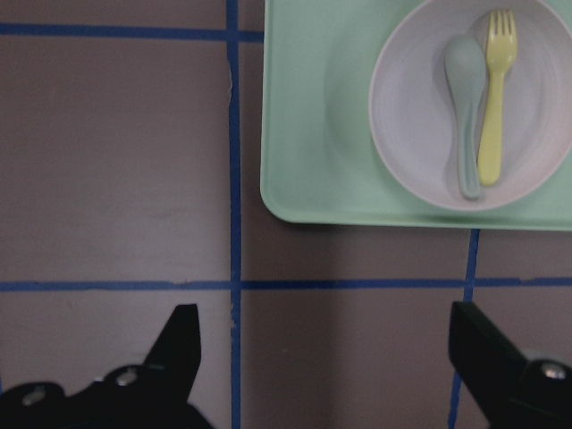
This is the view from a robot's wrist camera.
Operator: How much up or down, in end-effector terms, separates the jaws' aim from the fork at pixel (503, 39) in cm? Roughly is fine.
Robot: 14cm up.
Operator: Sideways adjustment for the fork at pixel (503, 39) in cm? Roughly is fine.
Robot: 17cm right.
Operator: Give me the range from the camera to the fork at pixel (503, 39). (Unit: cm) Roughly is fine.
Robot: 36cm.
